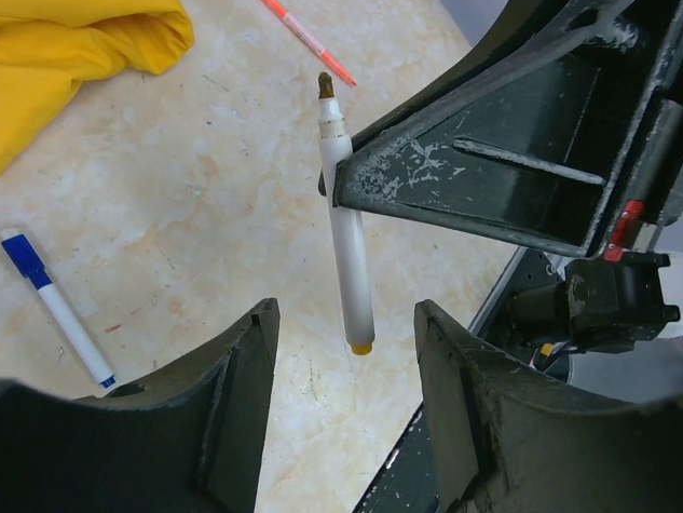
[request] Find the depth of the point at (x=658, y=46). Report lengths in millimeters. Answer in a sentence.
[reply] The z-distance from the camera to the point at (x=658, y=46) is 111 mm.
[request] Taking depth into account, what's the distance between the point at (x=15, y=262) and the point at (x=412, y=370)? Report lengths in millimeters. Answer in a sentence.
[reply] The point at (x=15, y=262) and the point at (x=412, y=370) are 310 mm apart.
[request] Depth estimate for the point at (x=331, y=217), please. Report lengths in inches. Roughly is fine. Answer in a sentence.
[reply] The point at (x=331, y=217) has a depth from the camera of 5 in.
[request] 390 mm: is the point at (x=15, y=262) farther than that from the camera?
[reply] No
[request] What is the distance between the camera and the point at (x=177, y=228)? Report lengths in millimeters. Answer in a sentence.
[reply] From the lens, the point at (x=177, y=228) is about 307 mm away.
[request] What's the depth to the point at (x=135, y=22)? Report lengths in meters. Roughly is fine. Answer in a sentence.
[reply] Seen from the camera, the point at (x=135, y=22) lies at a depth of 0.30 m.
